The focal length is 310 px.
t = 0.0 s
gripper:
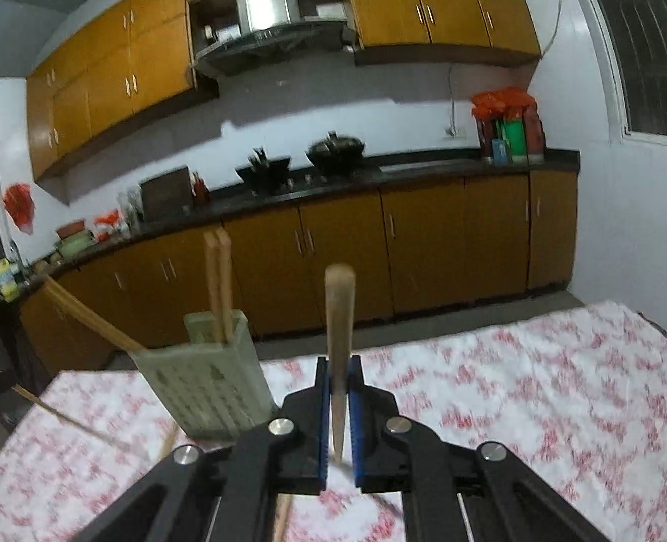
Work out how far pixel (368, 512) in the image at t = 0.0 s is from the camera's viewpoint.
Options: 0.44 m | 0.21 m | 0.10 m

0.21 m

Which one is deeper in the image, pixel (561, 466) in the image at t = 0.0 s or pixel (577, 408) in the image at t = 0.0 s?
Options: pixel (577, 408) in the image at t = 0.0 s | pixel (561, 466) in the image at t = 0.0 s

pixel (577, 408) in the image at t = 0.0 s

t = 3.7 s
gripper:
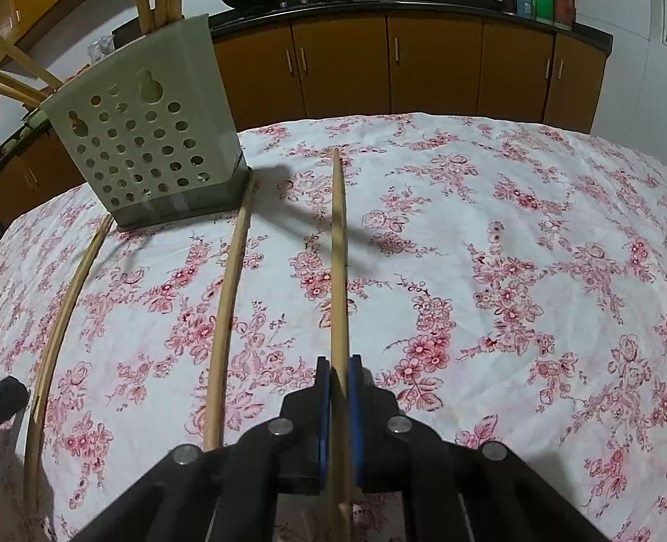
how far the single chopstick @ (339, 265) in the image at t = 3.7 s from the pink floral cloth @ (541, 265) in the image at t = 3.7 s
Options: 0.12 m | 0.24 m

0.12 m

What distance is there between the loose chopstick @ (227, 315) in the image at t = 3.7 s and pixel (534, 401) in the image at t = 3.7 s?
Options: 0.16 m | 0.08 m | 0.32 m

0.16 m

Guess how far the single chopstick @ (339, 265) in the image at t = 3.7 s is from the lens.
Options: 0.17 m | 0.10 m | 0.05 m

0.17 m

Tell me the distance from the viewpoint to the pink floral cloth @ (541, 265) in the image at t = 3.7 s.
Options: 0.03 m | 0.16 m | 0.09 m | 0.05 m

0.16 m

